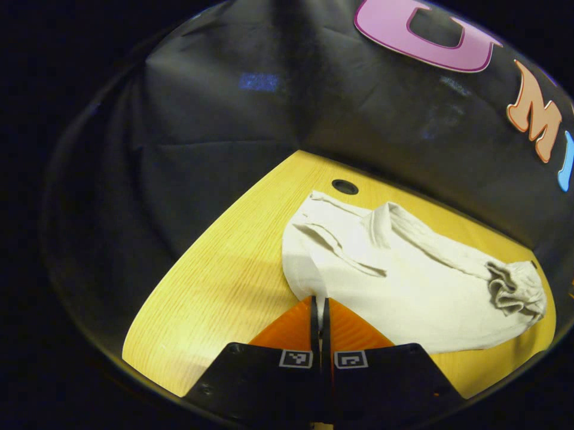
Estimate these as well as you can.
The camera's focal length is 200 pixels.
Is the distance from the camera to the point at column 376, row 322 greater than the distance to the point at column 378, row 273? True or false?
false

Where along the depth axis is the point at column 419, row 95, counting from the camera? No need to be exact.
The depth is 23 cm.

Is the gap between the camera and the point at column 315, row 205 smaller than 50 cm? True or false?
true

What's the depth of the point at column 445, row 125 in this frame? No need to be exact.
25 cm, roughly.

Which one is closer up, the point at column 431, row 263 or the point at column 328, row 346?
Closer: the point at column 328, row 346

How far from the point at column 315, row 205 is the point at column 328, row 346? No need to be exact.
The distance is about 21 cm.

